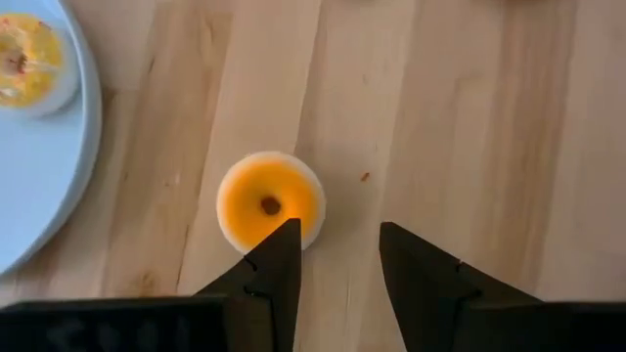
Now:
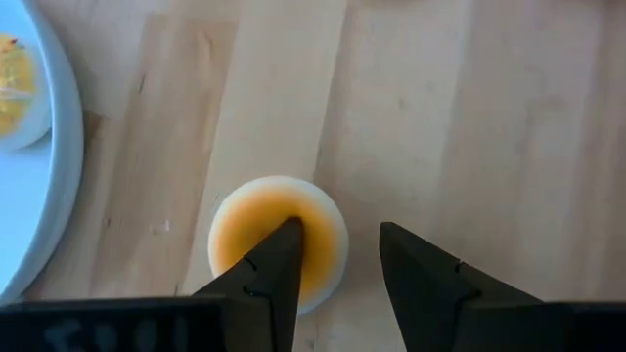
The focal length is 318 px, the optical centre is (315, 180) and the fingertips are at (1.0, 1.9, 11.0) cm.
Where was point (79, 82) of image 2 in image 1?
[96, 61]
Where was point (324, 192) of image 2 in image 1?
[305, 164]
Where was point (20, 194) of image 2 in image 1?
[47, 155]
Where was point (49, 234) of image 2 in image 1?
[79, 188]
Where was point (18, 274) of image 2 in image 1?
[50, 224]
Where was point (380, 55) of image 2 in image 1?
[348, 44]
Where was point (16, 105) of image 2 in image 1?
[47, 76]
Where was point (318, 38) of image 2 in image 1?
[299, 29]
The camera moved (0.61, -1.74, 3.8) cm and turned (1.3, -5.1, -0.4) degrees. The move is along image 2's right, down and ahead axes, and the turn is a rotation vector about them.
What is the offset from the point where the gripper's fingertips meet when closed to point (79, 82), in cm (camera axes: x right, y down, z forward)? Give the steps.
Same point in image 1: (96, 61)
Lens distortion: small
With the camera's turn undone = (96, 61) rotated by (-1.3, 5.1, 0.4) degrees = (138, 74)
Disparity in x = 138 - 79 = 59 px
Pixels from centre = 138 - 315 = -177 px
Depth = (focal length * move right - pixels from centre * move ahead) / disparity = (318 * 0.61 - (-177) * 3.8) / 59 = (193.98 - (-672.6)) / 59 = 866.58 / 59 = 14.7 cm
Right of the camera: about -11.1 cm
Down from the camera: about -4.6 cm
From the fingertips = (right, down, depth) - fingertips = (-11.1, -4.6, 14.7) - (1.0, 1.9, 11.0) = (-12.1, -6.5, 3.7) cm
If I closed now, would that point be between the fingertips? no
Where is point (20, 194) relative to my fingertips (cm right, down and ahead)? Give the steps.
Same point in image 1: (47, 155)
Lens distortion: small
With the camera's turn undone = (47, 155) rotated by (-1.3, 5.1, 0.4) degrees = (93, 162)
Disparity in x = 93 - 20 = 73 px
Pixels from centre = 93 - 315 = -222 px
Depth = (focal length * move right - pixels from centre * move ahead) / disparity = (318 * 0.61 - (-222) * 3.8) / 73 = (193.98 - (-843.6)) / 73 = 1037.58 / 73 = 14.2 cm
Right of the camera: about -13.4 cm
Down from the camera: about 0.6 cm
From the fingertips = (right, down, depth) - fingertips = (-13.4, 0.6, 14.2) - (1.0, 1.9, 11.0) = (-14.4, -1.3, 3.2) cm
If I closed now, would that point be between the fingertips? no
